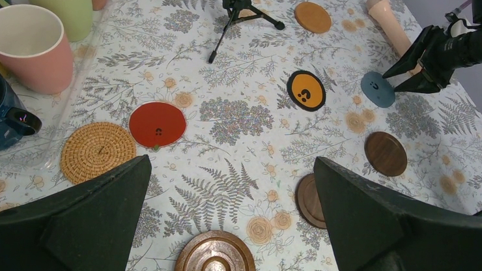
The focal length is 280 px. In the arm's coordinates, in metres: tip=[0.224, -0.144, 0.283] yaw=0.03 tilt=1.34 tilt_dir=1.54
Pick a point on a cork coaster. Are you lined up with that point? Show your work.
Cork coaster: pixel (98, 152)
Spot straight below the gripper: (180, 225)
Offset right in the picture ≈ -0.124 m
Offset up in the picture ≈ 0.094 m
Picture right, in the arm's axes = (cos(yaw), sin(yaw)) = (cos(0.03), sin(0.03)) = (1.000, 0.030)
Picture up, in the arm's axes = (-sin(yaw), cos(yaw)) = (-0.030, 1.000)
Move = offset right × picture right + offset up × picture up = -0.124 × (1.000, 0.030) + 0.094 × (-0.030, 1.000) = (-0.127, 0.090) m
Target = tip + move = (0.224, -0.144) + (-0.127, 0.090) = (0.097, -0.054) m
Length of the move = √((-0.127)² + 0.090²) = 0.156 m
Lined up (within 0.02 m)? 0.156 ≥ 0.02, so no
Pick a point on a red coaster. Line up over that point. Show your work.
Red coaster: pixel (157, 124)
Spot straight below the gripper: (180, 225)
Offset right in the picture ≈ -0.049 m
Offset up in the picture ≈ 0.148 m
Picture right, in the arm's axes = (cos(yaw), sin(yaw)) = (cos(0.03), sin(0.03)) = (1.000, 0.030)
Picture up, in the arm's axes = (-sin(yaw), cos(yaw)) = (-0.030, 1.000)
Move = offset right × picture right + offset up × picture up = -0.049 × (1.000, 0.030) + 0.148 × (-0.030, 1.000) = (-0.053, 0.147) m
Target = tip + move = (0.224, -0.144) + (-0.053, 0.147) = (0.171, 0.003) m
Length of the move = √((-0.053)² + 0.147²) = 0.156 m
Already lined up (within 0.02 m)? 0.156 ≥ 0.02, so no
